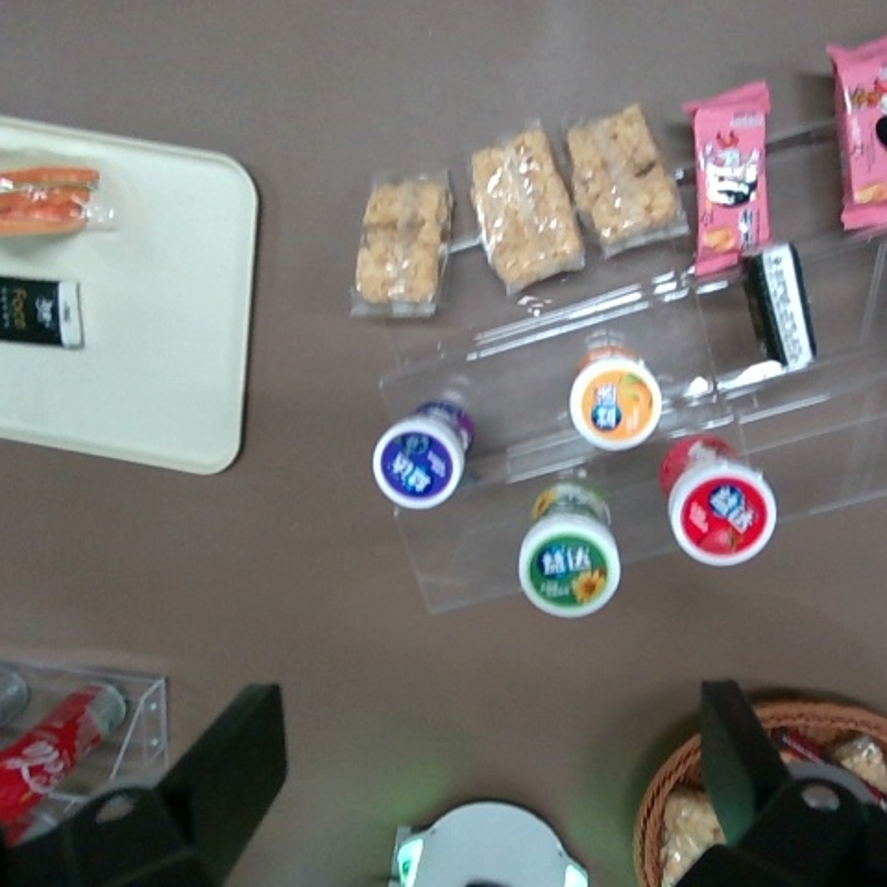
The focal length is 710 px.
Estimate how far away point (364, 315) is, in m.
0.536
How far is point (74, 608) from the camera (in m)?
0.668
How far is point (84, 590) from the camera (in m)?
0.664
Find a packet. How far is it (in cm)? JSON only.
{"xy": [874, 72], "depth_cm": 47.2}
